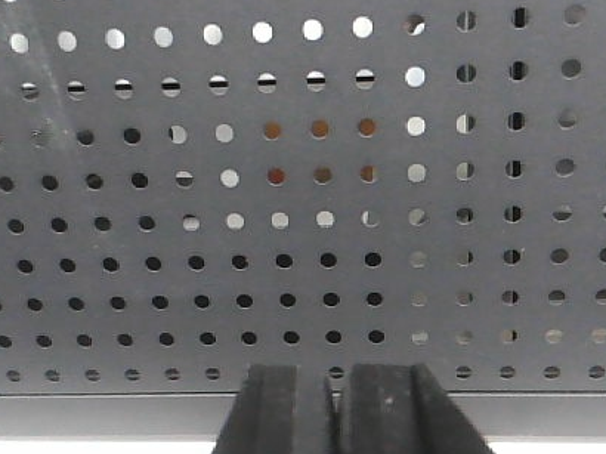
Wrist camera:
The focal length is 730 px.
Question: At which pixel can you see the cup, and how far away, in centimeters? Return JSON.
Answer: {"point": null, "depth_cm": null}

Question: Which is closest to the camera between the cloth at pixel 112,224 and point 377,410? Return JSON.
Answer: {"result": null}

